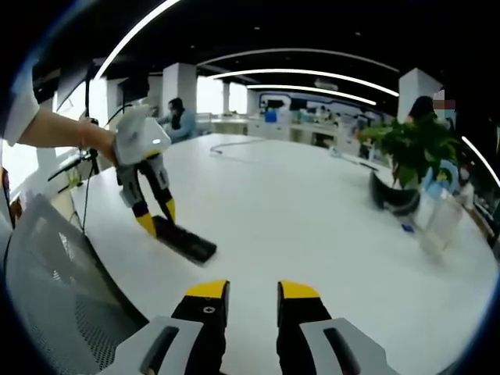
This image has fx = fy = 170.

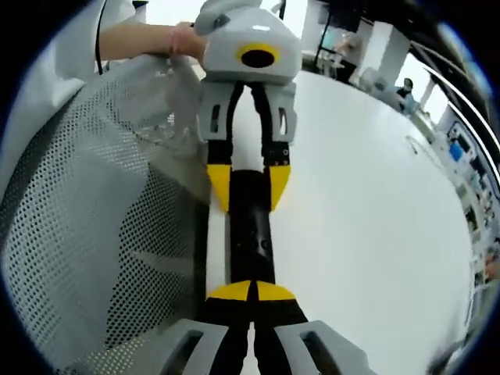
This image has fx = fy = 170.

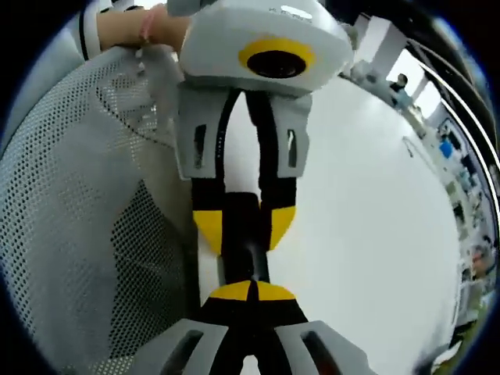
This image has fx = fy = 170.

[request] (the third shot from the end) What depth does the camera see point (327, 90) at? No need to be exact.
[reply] 3861 mm
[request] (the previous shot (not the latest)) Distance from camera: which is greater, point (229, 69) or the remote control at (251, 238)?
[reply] the remote control at (251, 238)
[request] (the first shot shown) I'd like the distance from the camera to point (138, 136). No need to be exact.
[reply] 158 mm
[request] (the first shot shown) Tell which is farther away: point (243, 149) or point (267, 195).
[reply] point (243, 149)
